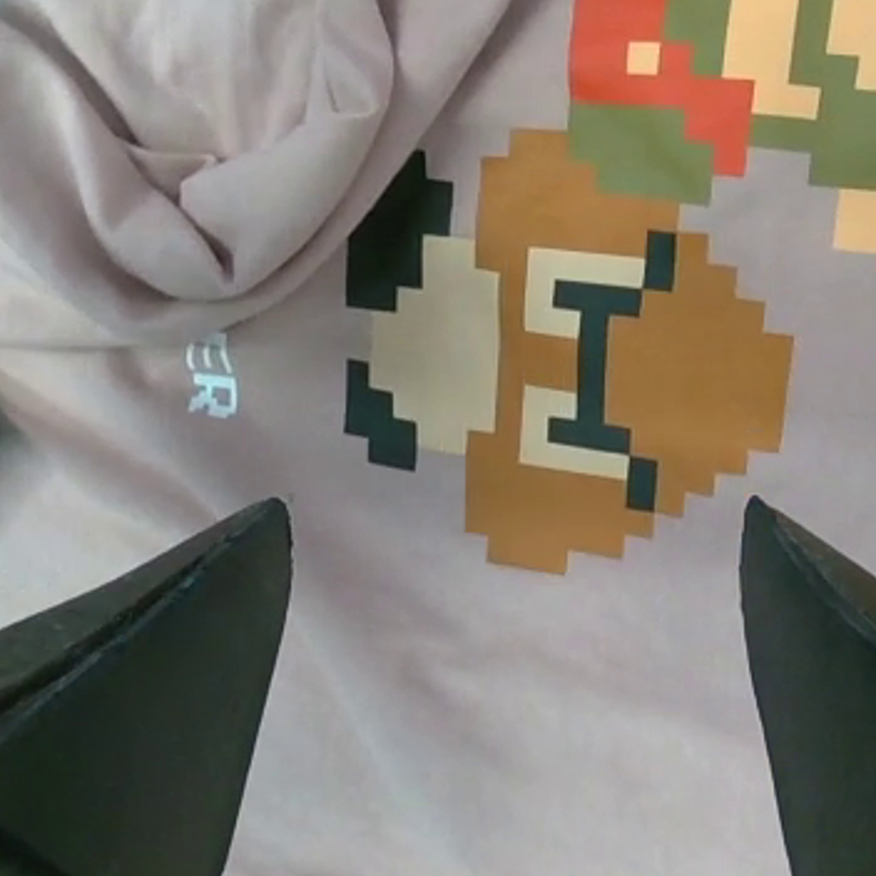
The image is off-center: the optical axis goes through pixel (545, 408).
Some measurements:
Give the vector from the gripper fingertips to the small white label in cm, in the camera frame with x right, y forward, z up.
(-8.7, 12.2, 2.8)
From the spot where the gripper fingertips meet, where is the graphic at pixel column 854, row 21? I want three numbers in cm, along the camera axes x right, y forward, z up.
(7.0, 5.5, 10.0)
